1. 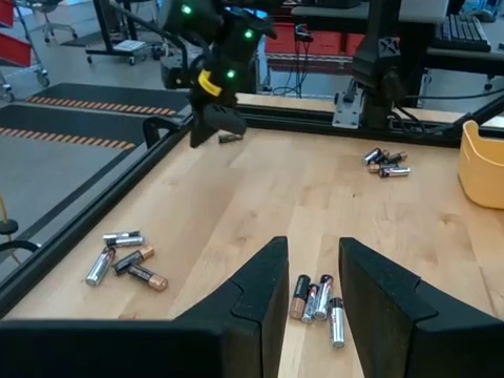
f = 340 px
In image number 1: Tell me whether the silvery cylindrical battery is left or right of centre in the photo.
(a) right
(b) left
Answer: b
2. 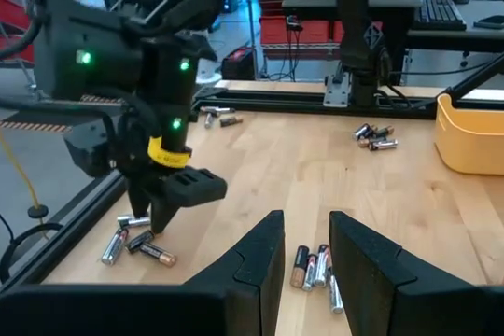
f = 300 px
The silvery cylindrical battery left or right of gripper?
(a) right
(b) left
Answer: b
